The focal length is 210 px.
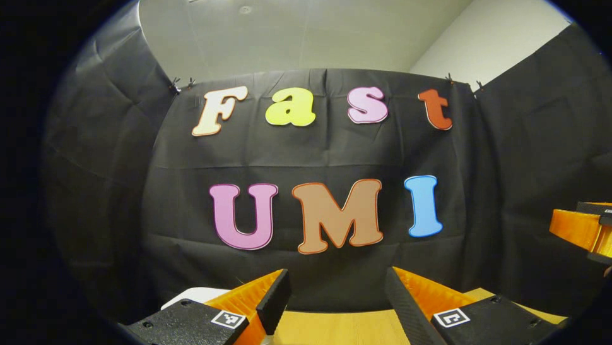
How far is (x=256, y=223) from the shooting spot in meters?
0.767

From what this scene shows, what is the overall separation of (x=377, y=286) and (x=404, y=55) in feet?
7.539

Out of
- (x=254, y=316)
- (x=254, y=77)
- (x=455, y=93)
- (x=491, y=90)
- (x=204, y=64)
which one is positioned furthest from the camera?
(x=204, y=64)

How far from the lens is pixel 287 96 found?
3.077ft

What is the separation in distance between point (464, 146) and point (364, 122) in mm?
477

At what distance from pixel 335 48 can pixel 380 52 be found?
47.2 cm

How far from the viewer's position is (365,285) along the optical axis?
656 millimetres

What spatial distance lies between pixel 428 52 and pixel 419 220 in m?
1.901

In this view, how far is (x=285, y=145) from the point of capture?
0.847 meters

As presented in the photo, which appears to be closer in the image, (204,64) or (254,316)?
(254,316)

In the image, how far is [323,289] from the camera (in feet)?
2.226

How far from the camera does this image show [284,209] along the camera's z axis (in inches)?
30.10

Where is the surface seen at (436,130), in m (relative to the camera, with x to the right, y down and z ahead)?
(0.585, -0.224, 0.751)

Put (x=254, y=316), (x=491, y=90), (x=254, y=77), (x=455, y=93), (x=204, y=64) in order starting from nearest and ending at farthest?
(x=254, y=316) < (x=491, y=90) < (x=455, y=93) < (x=254, y=77) < (x=204, y=64)

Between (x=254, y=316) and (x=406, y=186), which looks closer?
(x=254, y=316)

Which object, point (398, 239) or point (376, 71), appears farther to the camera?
point (376, 71)

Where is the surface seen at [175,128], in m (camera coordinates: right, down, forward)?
(-0.745, -0.272, 0.920)

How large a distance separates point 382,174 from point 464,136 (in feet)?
1.484

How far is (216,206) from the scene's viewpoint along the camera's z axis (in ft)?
2.618

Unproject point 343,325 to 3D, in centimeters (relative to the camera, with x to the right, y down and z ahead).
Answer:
(9.8, 60.1, 49.2)

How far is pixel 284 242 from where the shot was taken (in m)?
0.736

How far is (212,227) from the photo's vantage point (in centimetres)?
77.9

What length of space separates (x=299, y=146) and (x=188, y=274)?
871mm
